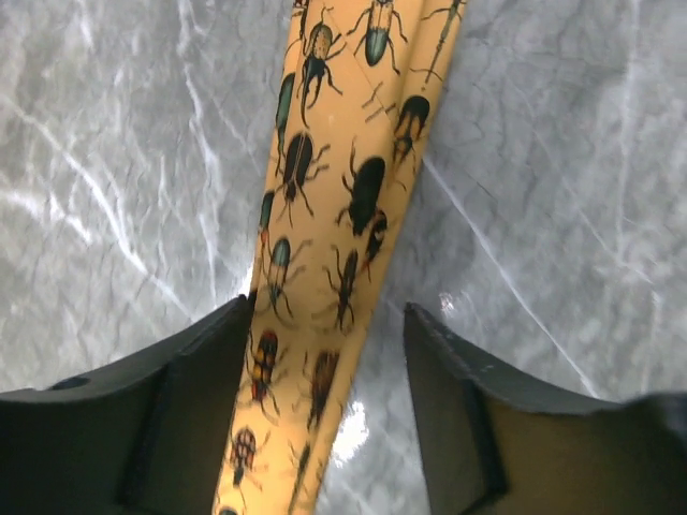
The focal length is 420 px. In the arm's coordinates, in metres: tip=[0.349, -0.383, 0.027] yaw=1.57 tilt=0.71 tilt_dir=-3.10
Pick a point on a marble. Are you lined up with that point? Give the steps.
Marble: pixel (542, 241)
Spot straight below the gripper: (325, 310)
Gap right in the picture ≈ 0.077 m
Gap up in the picture ≈ 0.024 m
Picture right, in the arm's axes = (cos(yaw), sin(yaw)) = (cos(1.57), sin(1.57)) = (0.001, 1.000)
Picture up, in the arm's axes = (-sin(yaw), cos(yaw)) = (-1.000, 0.001)
Move = gap right × picture right + gap up × picture up = 0.077 × (0.001, 1.000) + 0.024 × (-1.000, 0.001) = (-0.024, 0.077) m
New position = tip + move = (0.349, -0.383) + (-0.024, 0.077) = (0.325, -0.306) m
Length of the move = √((-0.024)² + 0.077²) = 0.081 m
Lined up (within 0.02 m)? 0.081 ≥ 0.02, so no
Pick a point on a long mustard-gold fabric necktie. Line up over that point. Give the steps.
Long mustard-gold fabric necktie: pixel (366, 61)
Spot straight below the gripper: (325, 310)
Gap right in the picture ≈ 0.013 m
Gap up in the picture ≈ 0.080 m
Picture right, in the arm's axes = (cos(yaw), sin(yaw)) = (cos(1.57), sin(1.57)) = (0.001, 1.000)
Picture up, in the arm's axes = (-sin(yaw), cos(yaw)) = (-1.000, 0.001)
Move = gap right × picture right + gap up × picture up = 0.013 × (0.001, 1.000) + 0.080 × (-1.000, 0.001) = (-0.080, 0.013) m
New position = tip + move = (0.349, -0.383) + (-0.080, 0.013) = (0.269, -0.370) m
Length of the move = √((-0.080)² + 0.013²) = 0.081 m
Lined up to begin with (within 0.02 m)? 0.081 ≥ 0.02, so no
